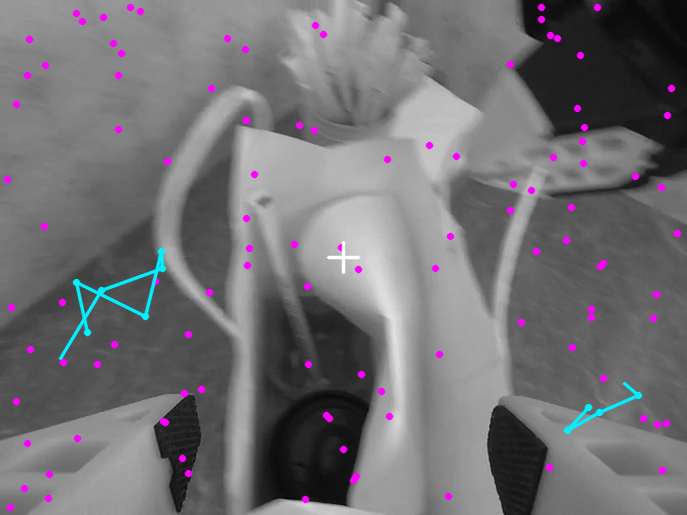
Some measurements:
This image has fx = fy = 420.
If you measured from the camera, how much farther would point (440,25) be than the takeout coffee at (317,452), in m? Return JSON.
{"estimate_m": 0.418}
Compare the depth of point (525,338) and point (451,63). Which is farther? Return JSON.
{"estimate": "point (451,63)"}
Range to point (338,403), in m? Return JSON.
{"estimate_m": 0.311}
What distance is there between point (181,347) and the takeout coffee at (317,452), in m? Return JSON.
{"estimate_m": 0.231}
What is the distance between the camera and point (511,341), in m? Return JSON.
{"estimate_m": 0.489}
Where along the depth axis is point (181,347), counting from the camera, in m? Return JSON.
{"estimate_m": 0.454}
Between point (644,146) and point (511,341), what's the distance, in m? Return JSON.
{"estimate_m": 0.377}
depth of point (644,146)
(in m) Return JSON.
{"estimate_m": 0.150}
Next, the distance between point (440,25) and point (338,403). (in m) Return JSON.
{"estimate_m": 0.658}
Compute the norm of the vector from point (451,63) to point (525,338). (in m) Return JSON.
{"estimate_m": 0.502}
